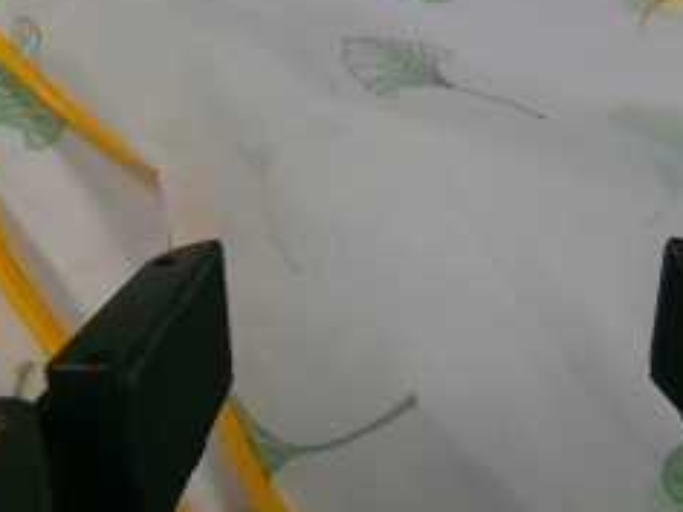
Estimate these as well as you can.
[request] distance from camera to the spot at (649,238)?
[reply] around 17.6 centimeters
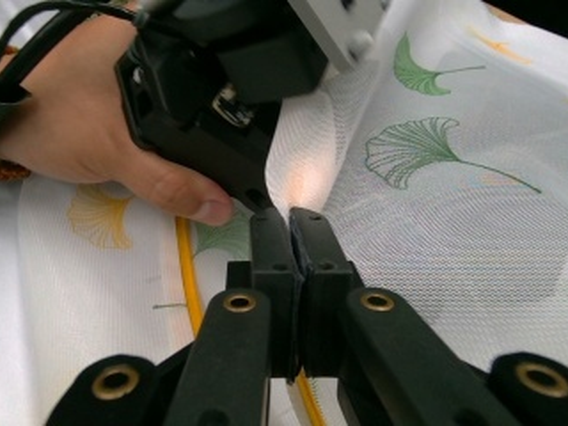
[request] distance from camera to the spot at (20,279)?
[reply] around 17.5 centimeters
